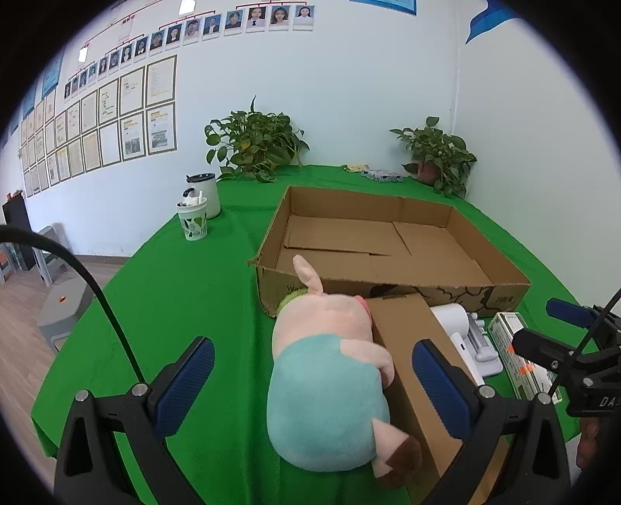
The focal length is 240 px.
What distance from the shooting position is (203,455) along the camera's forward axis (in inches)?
6.06

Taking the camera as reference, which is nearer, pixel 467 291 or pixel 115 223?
pixel 467 291

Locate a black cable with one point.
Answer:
(96, 288)

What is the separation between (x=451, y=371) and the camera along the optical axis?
0.250 ft

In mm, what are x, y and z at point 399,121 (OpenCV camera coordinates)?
(472, -802, 1057)

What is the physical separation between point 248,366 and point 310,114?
1.262m

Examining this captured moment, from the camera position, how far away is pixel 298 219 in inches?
23.24

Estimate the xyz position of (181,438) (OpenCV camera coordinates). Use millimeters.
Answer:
(-130, 166, 163)

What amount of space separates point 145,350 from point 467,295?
44.1 centimetres

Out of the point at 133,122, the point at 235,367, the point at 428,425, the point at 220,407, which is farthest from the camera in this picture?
the point at 133,122

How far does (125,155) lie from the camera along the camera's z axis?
1211 mm

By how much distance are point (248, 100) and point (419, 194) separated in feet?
3.426

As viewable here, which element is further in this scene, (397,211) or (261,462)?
(397,211)

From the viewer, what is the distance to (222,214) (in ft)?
2.039

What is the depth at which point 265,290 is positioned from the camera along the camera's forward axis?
0.911 feet

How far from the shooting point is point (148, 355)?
0.779 feet

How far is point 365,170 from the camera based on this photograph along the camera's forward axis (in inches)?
45.69

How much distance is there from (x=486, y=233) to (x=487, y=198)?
39.9cm
